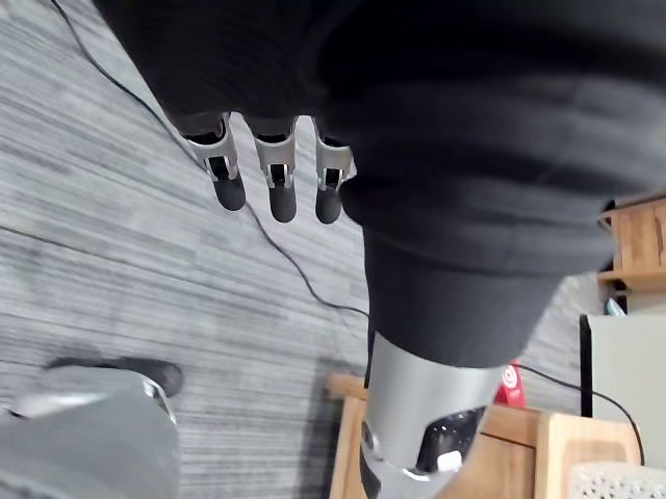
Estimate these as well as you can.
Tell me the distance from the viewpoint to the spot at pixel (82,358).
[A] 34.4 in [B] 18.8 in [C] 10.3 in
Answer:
[B] 18.8 in
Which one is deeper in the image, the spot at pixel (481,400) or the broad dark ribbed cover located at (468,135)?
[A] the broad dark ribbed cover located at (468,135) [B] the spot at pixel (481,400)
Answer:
[B] the spot at pixel (481,400)
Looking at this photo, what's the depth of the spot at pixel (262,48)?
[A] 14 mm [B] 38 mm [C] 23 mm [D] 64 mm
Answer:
[D] 64 mm
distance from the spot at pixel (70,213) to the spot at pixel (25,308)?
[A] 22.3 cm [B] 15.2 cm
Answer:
[B] 15.2 cm
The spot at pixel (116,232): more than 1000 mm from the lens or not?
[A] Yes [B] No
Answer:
[B] No
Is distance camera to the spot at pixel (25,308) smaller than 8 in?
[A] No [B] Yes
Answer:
[A] No
